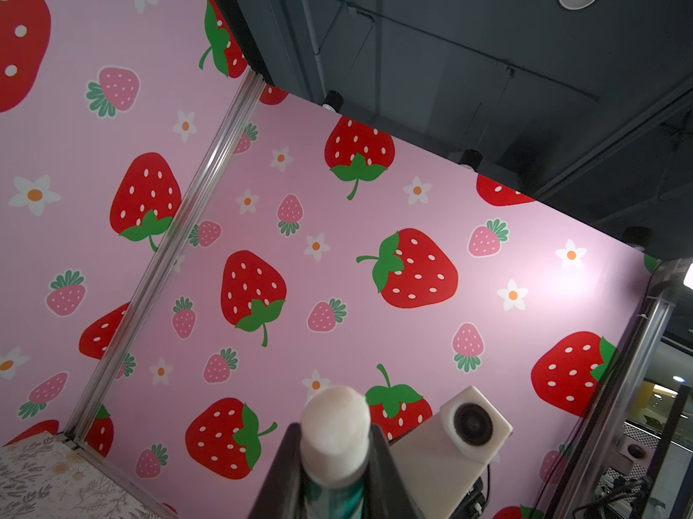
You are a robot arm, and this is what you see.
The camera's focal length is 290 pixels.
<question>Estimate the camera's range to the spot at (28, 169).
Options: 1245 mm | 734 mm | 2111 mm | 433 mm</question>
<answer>433 mm</answer>
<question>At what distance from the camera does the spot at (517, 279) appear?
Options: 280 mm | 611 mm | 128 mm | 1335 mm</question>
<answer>611 mm</answer>
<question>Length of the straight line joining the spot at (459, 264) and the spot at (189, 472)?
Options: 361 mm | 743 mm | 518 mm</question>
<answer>743 mm</answer>
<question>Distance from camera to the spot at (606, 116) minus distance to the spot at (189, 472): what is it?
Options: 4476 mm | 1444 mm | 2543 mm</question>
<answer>1444 mm</answer>
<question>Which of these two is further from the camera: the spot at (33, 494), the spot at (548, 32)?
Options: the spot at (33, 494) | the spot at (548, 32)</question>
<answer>the spot at (548, 32)</answer>
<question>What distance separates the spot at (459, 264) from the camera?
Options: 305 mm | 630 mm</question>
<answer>630 mm</answer>
